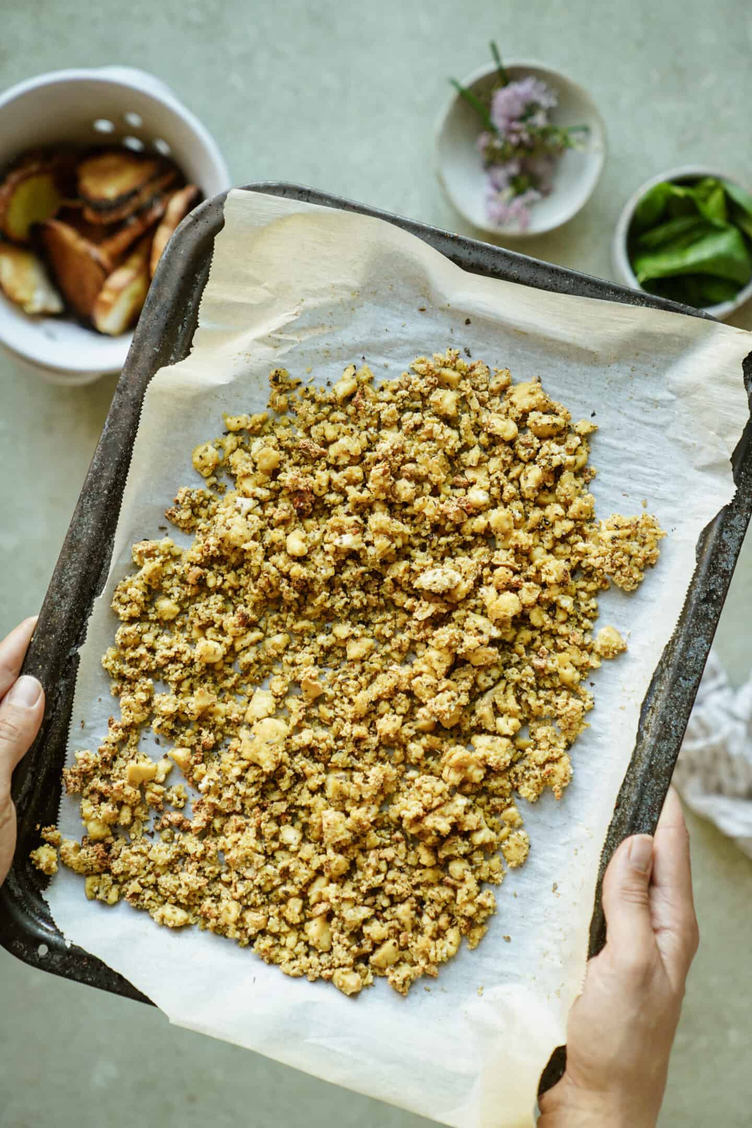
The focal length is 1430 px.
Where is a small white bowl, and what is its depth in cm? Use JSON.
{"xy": [566, 168], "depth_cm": 84.6}
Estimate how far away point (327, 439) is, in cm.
72.2
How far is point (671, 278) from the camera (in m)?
0.837
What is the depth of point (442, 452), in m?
0.719
